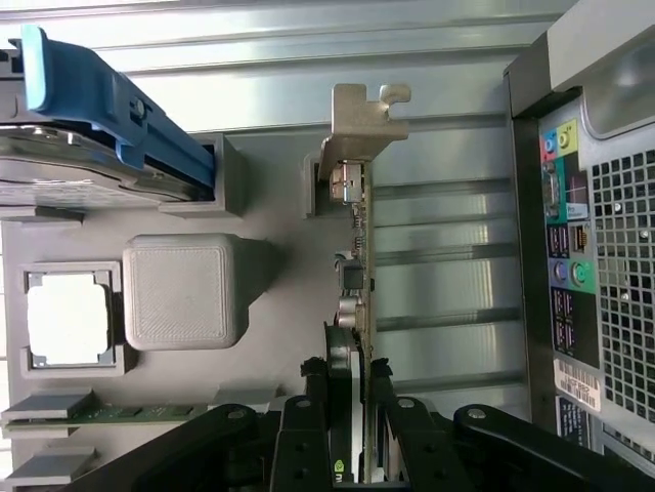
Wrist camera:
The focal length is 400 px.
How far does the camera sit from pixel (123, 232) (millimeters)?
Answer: 234
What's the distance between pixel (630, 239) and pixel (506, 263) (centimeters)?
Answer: 8.1
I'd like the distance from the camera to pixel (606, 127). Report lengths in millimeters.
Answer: 176
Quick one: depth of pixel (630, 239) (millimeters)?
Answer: 168
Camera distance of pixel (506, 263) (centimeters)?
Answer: 24.5
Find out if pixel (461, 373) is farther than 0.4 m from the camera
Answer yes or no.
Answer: no
